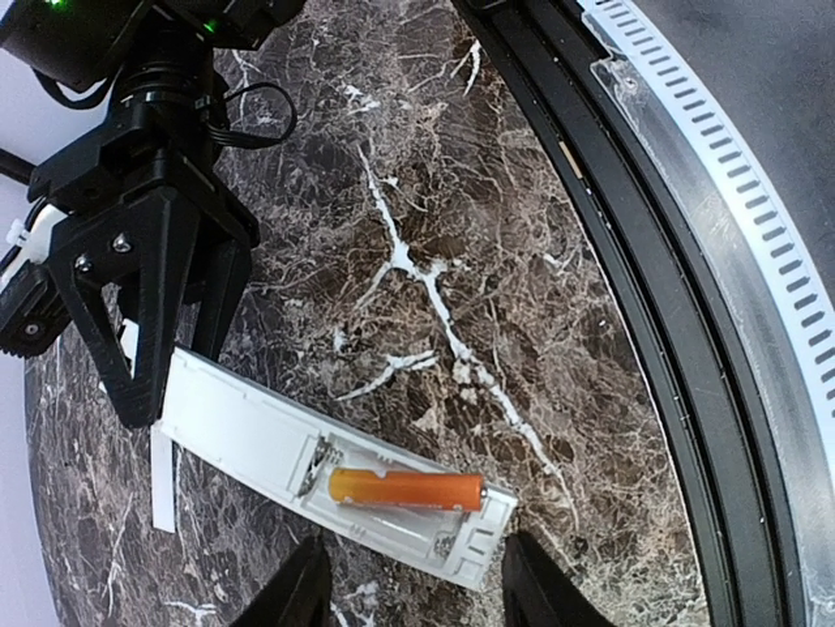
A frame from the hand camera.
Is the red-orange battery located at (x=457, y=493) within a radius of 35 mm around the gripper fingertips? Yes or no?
yes
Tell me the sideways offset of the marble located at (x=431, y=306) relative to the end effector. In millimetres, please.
right by 11
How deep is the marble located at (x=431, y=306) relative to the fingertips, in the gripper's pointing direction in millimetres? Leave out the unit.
187
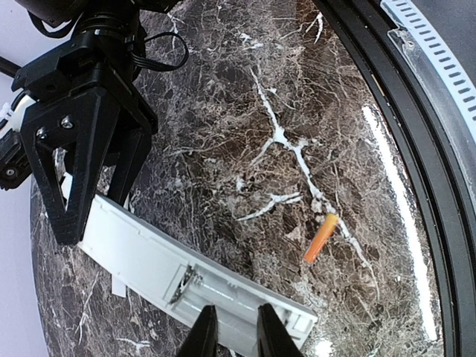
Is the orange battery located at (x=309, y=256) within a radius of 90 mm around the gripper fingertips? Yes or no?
no
